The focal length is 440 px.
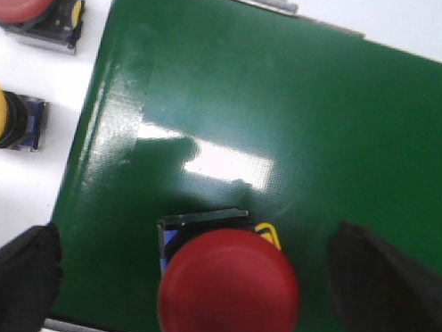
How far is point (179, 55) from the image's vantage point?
0.610 ft

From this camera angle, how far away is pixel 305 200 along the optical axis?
7.71 inches

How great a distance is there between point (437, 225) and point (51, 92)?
0.686ft

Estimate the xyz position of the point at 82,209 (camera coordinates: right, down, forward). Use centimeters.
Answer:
(-5.9, 1.8, 18.2)

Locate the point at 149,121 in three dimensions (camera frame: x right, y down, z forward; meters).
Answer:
(-0.030, -0.019, 0.185)

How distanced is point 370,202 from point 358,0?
0.136 metres

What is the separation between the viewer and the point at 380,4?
27.0cm

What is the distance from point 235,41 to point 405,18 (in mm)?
139

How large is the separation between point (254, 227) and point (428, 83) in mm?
105

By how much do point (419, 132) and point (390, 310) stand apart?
13.3cm

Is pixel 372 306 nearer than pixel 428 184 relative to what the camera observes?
Yes

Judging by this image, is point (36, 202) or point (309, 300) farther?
point (36, 202)

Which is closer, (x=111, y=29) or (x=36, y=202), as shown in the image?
(x=111, y=29)

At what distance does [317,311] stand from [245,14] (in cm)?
13.3

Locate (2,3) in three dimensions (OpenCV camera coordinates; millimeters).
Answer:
(-88, -65, 171)

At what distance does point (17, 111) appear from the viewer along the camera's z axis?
0.206 metres

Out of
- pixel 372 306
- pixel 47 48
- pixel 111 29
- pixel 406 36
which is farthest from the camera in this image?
pixel 406 36

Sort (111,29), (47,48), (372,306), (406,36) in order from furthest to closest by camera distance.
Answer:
(406,36) → (47,48) → (111,29) → (372,306)

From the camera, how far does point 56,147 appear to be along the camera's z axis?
24.7cm

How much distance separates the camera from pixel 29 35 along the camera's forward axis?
21.5cm

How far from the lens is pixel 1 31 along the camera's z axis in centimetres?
23.9

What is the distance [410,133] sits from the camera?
0.659 ft

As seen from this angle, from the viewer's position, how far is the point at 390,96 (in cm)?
19.9
